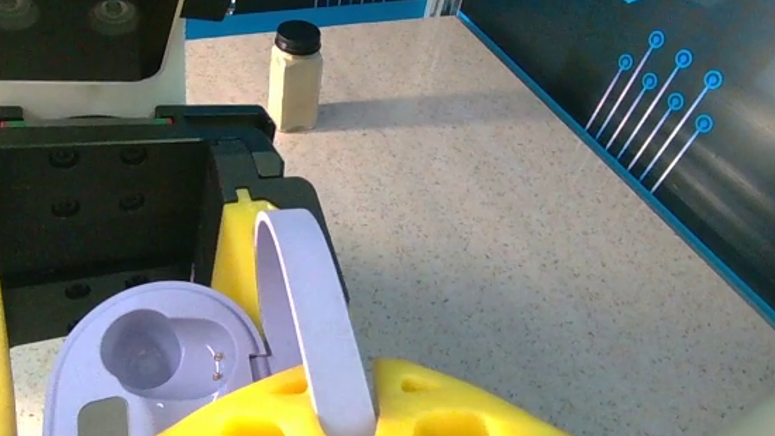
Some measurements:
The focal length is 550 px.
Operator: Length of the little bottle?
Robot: 11.3 cm.
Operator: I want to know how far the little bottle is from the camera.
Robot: 51.4 cm.
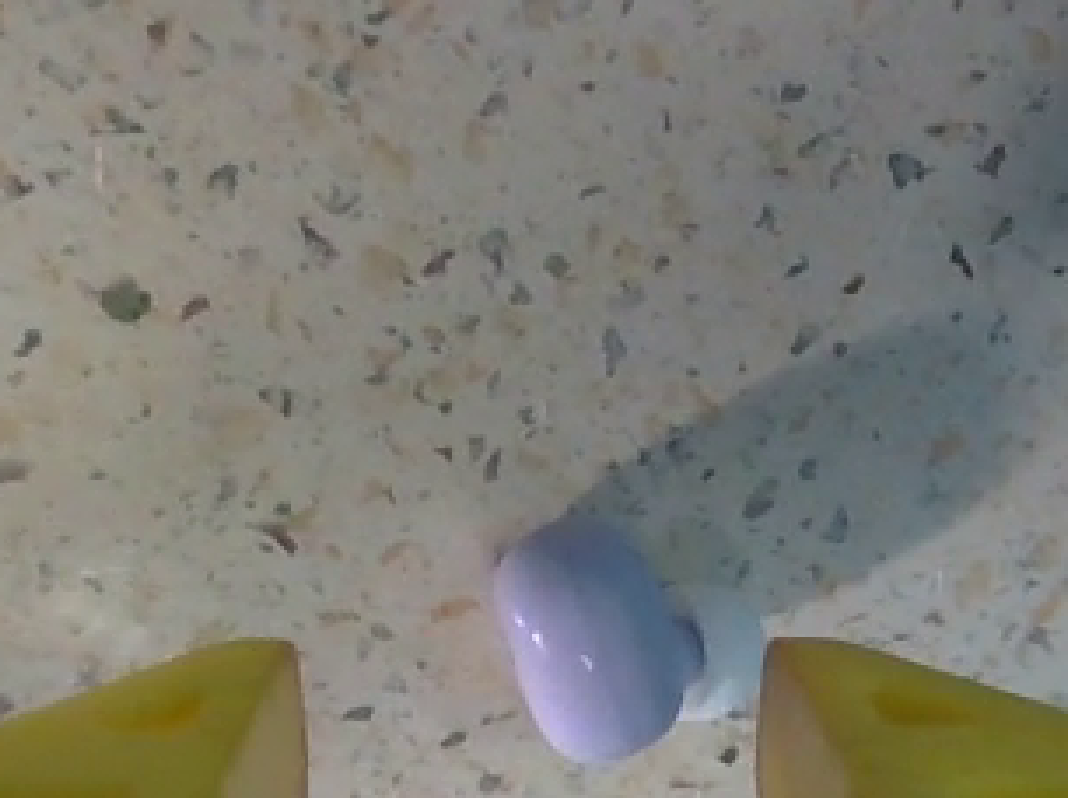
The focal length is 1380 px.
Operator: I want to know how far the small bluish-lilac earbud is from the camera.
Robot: 11.4 cm.
